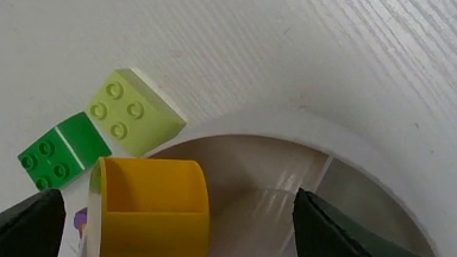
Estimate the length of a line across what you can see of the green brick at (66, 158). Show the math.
Physical size ≈ 3.1 cm
Endpoints: (48, 132), (78, 175)
Size in pixels = √((78 − 48)² + (175 − 132)²) = 52 px
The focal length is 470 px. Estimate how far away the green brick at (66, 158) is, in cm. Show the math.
Depth = focal length × physical size / size in pixels = 470 × 3.1 / 52 = 28.0 cm
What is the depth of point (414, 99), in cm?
23.3
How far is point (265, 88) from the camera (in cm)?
25.4
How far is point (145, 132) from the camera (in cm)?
26.1
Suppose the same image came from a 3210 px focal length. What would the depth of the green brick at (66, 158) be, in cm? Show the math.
Depth = focal length × physical size / size in pixels = 3210 × 3.1 / 52 = 191.4 cm
